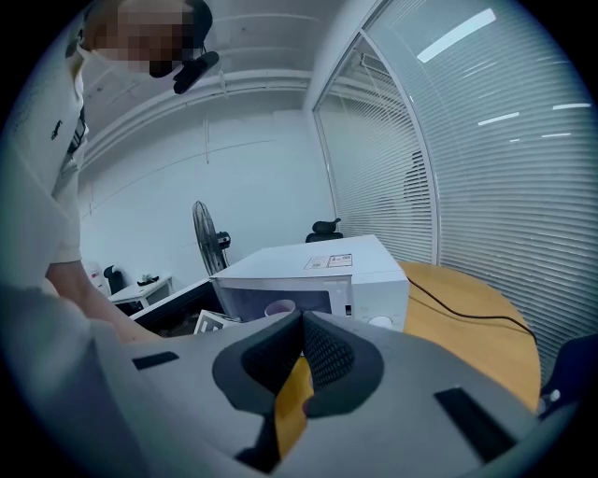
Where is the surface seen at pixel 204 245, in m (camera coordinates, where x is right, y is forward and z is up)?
(-0.946, 1.210, -0.048)

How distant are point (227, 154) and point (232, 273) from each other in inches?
72.08

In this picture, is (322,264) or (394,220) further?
(394,220)

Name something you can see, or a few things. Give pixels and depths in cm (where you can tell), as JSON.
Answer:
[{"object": "black cable", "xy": [468, 316]}, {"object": "standing fan", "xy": [207, 233], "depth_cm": 119.8}]

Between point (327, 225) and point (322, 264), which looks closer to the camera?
point (322, 264)

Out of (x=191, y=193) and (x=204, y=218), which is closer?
(x=204, y=218)

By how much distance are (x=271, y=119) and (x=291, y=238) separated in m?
1.702

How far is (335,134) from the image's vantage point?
1.255 m

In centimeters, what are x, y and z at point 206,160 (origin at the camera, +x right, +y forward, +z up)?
(-121.7, 145.1, 101.9)

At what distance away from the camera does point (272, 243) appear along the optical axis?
1747 mm

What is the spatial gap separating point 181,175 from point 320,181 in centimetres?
182.0

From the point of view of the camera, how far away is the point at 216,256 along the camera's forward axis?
49.62 inches

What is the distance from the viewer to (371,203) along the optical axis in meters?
1.058

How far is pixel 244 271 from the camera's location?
332 mm

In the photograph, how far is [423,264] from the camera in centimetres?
65.0

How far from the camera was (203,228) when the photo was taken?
1.212 metres

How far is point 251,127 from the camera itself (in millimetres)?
1539

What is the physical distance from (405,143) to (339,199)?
37.28 inches
